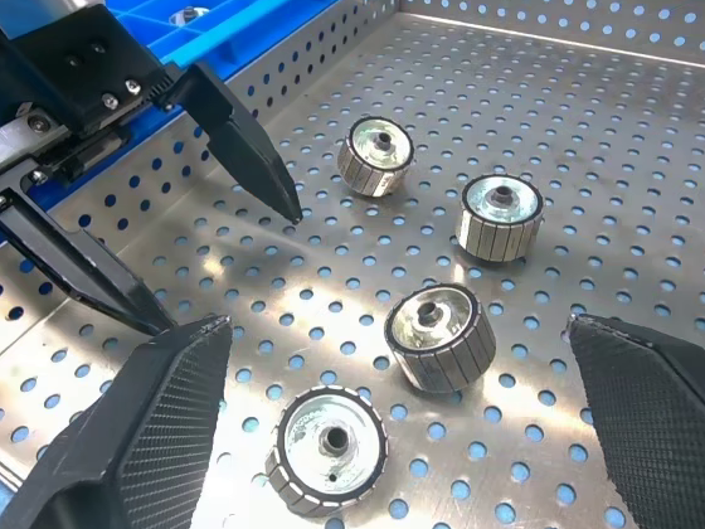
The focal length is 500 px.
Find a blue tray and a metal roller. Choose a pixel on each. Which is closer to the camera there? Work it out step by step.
Blue tray: at (256, 10), depth ≈ 30.3 cm
Metal roller: at (441, 339), depth ≈ 18.1 cm
Comparison: 18.1 < 30.3
Closer to the camera: metal roller
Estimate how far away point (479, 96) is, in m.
0.343
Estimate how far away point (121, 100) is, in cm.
18.2
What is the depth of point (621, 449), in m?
0.083
